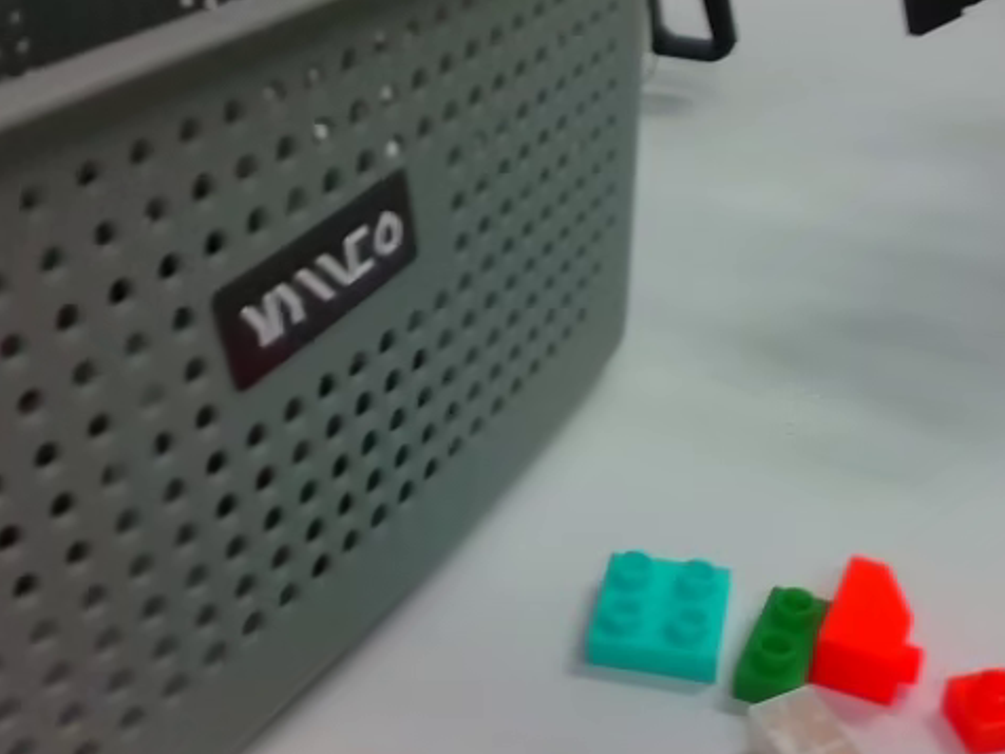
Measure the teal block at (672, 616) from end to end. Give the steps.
True size ≈ 3.1 cm
Edge pixels: (598, 604), (723, 625)
Apparent size = sqrt((723 - 598)^2 + (625 - 604)^2) = 127 px
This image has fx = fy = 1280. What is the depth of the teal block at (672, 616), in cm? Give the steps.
Distance = focal length * true size / apparent size = 1280 * 3.1 / 127 = 31.2 cm
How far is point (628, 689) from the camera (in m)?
0.30
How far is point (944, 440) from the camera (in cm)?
38.7
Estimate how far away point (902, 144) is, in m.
0.57
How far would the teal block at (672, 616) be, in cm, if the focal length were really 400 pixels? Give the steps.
Distance = focal length * true size / apparent size = 400 * 3.1 / 127 = 9.8 cm
